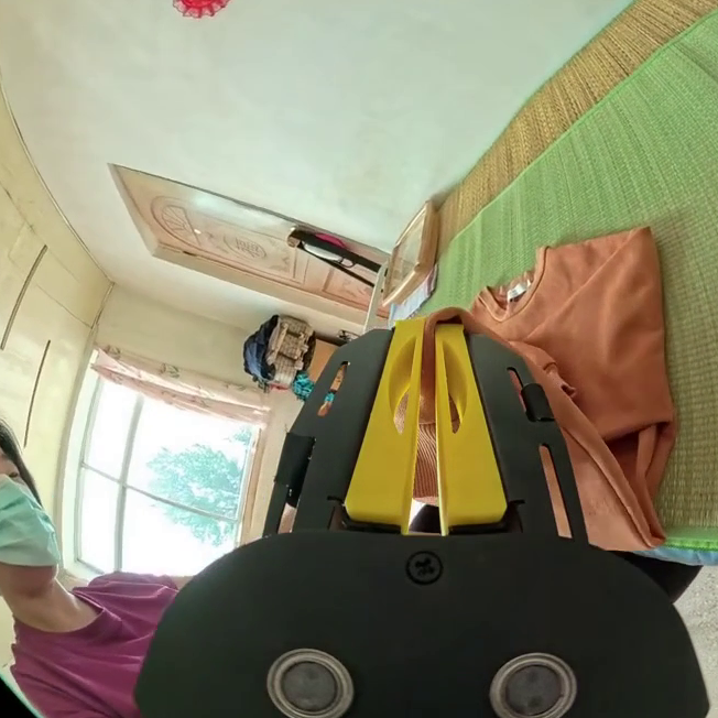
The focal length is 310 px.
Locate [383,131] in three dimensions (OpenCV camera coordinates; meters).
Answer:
(0.053, -0.802, 0.912)

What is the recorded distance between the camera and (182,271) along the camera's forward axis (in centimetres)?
250.3

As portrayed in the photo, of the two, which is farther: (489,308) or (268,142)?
(268,142)

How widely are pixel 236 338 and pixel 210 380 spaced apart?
0.563m

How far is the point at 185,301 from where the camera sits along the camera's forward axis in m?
3.193

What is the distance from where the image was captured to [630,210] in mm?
306

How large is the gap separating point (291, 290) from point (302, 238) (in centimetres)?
101.8

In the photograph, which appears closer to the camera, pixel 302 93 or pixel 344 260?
pixel 302 93

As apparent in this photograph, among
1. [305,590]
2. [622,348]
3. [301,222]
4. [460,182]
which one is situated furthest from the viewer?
[301,222]

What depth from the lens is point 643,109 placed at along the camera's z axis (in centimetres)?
25.6

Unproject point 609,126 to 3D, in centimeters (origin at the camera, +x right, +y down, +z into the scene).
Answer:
(45.3, -44.2, 34.1)

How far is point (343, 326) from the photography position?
2.888 meters

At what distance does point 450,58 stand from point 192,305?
11.253ft

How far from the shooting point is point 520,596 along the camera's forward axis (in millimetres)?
40

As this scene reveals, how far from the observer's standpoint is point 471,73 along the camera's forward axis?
1.985 feet

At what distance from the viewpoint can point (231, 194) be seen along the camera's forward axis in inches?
57.78

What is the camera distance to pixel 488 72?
584 millimetres

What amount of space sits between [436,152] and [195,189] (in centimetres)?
135.3

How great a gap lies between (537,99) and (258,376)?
284.6cm

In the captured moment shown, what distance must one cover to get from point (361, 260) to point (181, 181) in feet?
3.757

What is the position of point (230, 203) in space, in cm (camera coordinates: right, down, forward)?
(-75.9, -84.2, 155.0)

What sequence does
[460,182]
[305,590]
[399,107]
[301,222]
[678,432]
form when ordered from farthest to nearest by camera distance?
[301,222] → [460,182] → [399,107] → [678,432] → [305,590]

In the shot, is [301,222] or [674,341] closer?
[674,341]
